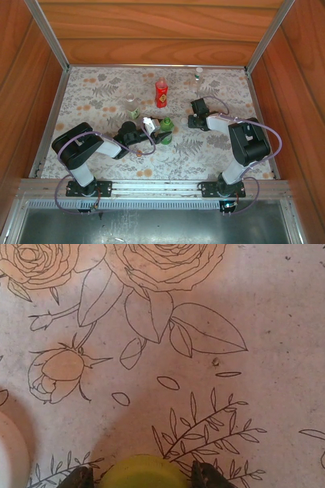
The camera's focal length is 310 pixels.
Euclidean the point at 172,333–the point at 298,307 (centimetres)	4.0
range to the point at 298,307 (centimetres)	10.2
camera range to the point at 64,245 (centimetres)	9.8
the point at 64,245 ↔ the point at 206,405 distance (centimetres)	6.8
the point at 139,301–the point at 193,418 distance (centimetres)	4.1
